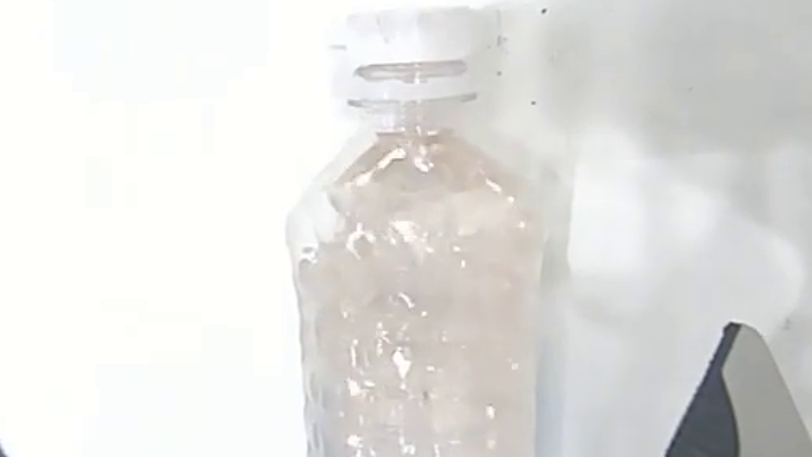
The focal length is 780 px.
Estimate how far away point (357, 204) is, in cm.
19.5
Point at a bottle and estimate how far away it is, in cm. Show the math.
Pixel: (417, 241)
Edge pixels: (301, 352), (538, 337)
Size in pixels = √((538 − 301)² + (352 − 337)²) = 237 px
Real size ≈ 6.4 cm
Distance = focal length × real size ÷ size in pixels = 780 × 6.4 ÷ 237 = 21.1 cm
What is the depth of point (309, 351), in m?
0.207
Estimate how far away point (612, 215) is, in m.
0.218
